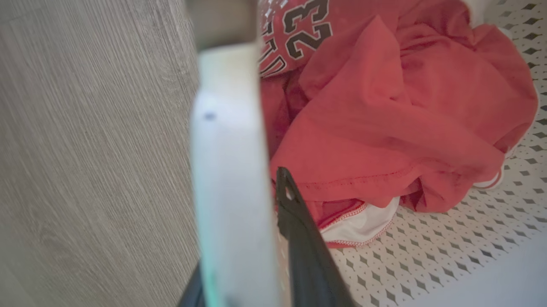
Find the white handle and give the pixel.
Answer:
(232, 171)

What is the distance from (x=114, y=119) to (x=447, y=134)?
30.2 centimetres

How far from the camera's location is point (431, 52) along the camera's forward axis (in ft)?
0.482

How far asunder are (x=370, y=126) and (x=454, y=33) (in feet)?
0.373

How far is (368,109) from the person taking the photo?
4.27 inches

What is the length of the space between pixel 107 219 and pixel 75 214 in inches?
1.42

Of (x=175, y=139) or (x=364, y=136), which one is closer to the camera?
(x=364, y=136)

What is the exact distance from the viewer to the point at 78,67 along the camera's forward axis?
21.7cm

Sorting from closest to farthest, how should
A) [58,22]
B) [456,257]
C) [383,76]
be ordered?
[383,76], [456,257], [58,22]

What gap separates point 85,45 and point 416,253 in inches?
14.96

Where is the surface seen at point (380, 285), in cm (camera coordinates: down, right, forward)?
(10.6, 8.3, 15.5)

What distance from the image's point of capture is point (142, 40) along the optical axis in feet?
0.733

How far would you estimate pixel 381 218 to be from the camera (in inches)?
7.19

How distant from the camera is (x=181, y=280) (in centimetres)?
27.4

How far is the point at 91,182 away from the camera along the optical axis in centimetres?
23.5

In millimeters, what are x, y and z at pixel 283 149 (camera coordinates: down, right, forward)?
(2, 8, 142)

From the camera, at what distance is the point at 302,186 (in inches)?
5.87
